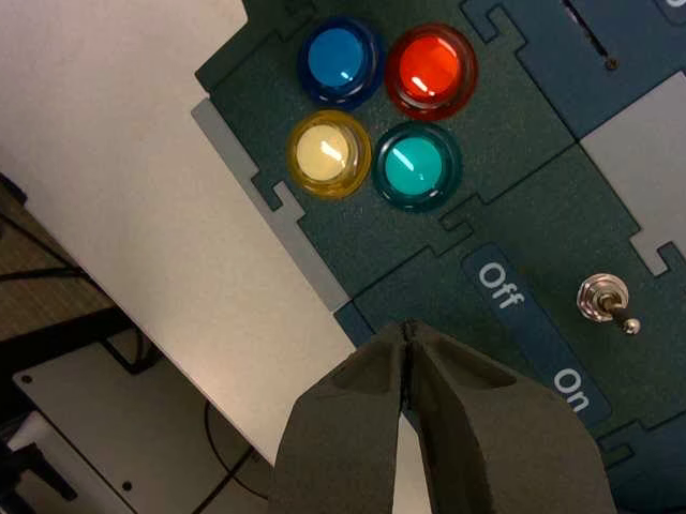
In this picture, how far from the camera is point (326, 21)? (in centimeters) ~16.4 centimeters
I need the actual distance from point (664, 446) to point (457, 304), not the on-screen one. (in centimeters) ~8.8 centimeters
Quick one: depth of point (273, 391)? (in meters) ~0.292 meters
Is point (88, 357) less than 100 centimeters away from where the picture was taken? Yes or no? yes
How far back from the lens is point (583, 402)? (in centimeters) ~15.7 centimeters
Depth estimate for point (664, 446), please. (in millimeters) ~152 millimeters
